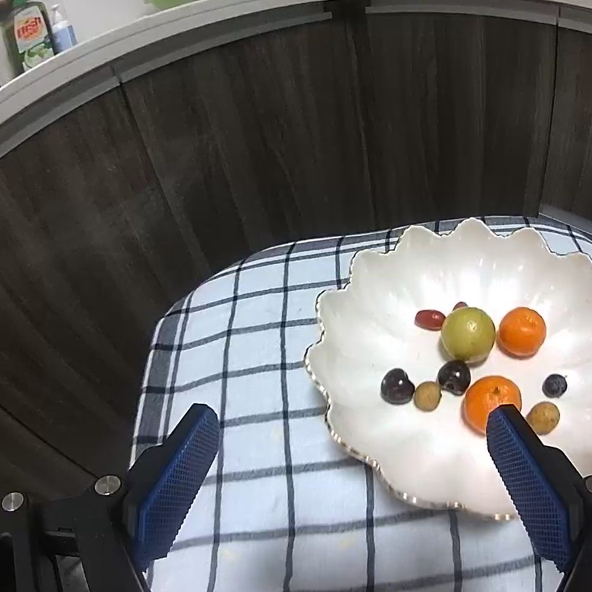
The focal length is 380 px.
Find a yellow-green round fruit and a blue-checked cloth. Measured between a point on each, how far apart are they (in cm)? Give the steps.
Yellow-green round fruit: at (468, 335), depth: about 30.0 cm
Blue-checked cloth: at (296, 572), depth: about 22.2 cm
Gap in the image plane: about 21.5 cm
Depth gap = 30.0 - 22.2 = 7.8 cm
Distance = sqrt(gap in the image plane^2 + depth gap^2) = sqrt(21.5^2 + 7.8^2) = 22.9 cm
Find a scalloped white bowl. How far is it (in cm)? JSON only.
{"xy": [430, 458], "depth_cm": 26.8}
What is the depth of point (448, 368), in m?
0.30
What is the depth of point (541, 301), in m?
0.34
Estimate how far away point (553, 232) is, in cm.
43.8
